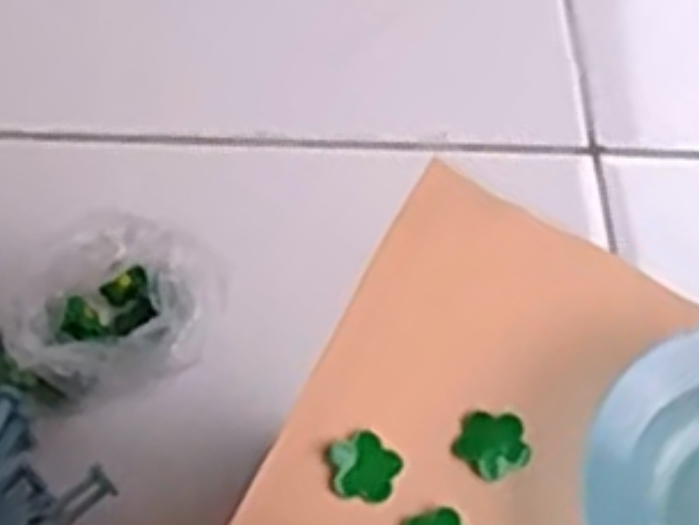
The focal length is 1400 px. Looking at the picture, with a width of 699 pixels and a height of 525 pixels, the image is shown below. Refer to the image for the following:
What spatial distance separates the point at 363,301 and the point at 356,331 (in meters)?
0.011

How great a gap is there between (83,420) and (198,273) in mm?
96

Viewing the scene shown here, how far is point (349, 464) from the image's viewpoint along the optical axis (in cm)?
45.7

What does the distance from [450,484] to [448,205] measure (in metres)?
0.099

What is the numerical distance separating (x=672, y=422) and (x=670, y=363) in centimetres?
1.9

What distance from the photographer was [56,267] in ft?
2.187

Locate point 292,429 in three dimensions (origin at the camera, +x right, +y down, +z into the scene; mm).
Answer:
(-19, 55, 462)

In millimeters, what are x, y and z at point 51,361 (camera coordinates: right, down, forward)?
(-143, 48, 661)

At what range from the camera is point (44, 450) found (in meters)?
0.688

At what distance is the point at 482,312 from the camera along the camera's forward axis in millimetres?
491

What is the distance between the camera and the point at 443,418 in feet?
1.554

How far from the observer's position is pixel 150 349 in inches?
26.25

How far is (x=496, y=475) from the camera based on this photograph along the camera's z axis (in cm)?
47.0

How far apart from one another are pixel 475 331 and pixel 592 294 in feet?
0.140

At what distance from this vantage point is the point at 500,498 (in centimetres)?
46.7

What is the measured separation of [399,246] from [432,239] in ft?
0.038

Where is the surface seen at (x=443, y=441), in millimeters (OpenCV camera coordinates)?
(30, 59, 472)

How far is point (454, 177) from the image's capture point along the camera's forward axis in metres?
0.507
